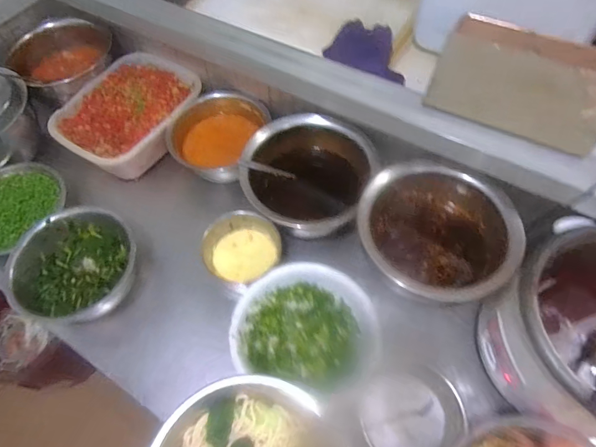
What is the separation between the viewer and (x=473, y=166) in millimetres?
684

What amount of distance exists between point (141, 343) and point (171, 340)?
0.191 ft

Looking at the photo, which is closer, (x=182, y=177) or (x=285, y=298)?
(x=285, y=298)

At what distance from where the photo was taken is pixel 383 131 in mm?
753

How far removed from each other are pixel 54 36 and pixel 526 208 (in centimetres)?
120.7

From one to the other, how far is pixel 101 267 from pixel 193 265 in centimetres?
20.4

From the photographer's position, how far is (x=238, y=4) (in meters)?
0.91

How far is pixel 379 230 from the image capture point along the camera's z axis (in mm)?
742

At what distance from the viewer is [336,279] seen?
2.387ft

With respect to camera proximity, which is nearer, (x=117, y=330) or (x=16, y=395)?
(x=117, y=330)

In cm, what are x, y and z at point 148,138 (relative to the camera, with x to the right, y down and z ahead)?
(-33.3, -18.9, 84.3)

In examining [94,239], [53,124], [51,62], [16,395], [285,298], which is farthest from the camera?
[16,395]

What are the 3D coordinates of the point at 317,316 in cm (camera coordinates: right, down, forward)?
(3.5, 16.9, 70.0)

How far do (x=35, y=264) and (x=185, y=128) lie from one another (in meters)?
0.42

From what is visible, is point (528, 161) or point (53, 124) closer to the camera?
point (528, 161)

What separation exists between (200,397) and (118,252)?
43.5cm

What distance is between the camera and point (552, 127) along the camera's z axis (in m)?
0.62

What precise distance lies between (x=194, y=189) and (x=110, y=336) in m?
0.42

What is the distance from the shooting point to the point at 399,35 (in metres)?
0.87

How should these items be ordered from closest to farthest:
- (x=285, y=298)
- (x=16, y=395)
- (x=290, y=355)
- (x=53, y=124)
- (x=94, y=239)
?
(x=290, y=355) < (x=285, y=298) < (x=94, y=239) < (x=53, y=124) < (x=16, y=395)

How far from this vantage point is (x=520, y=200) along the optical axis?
666mm

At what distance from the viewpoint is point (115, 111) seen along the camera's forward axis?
3.161ft

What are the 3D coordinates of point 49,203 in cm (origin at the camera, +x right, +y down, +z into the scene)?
(-57.7, -4.7, 87.2)
